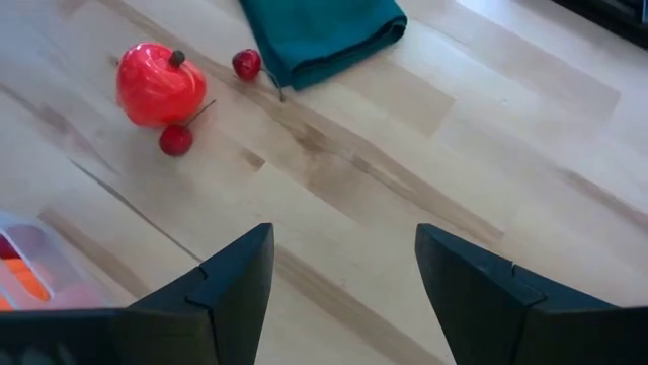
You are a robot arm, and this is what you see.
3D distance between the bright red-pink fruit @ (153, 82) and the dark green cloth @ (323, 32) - 13.7 cm
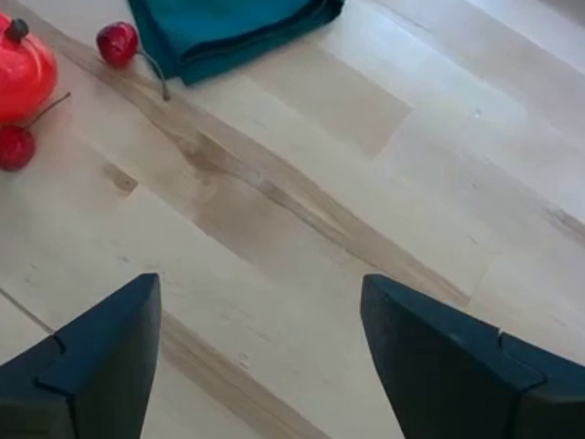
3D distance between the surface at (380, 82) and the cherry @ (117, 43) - 15.2 cm
